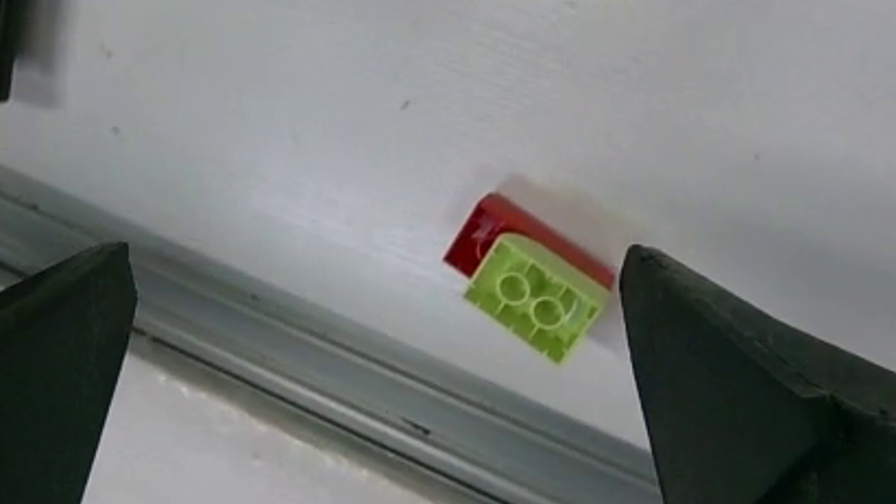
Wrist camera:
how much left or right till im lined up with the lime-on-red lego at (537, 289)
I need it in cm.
5.6 centimetres right.
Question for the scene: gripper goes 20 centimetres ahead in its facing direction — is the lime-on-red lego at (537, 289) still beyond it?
No.
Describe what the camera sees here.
Two toy building bricks, one lime green and one red, lie together on a white surface. A grey metal rail or track runs diagonally across the lower left. Dark gripper fingers reach in from the left and right edges.
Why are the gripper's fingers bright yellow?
They aren't yellow; they're dark, nearly black.
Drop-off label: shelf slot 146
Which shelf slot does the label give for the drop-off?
The label gives shelf slot 146.
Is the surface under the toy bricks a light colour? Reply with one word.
Yes
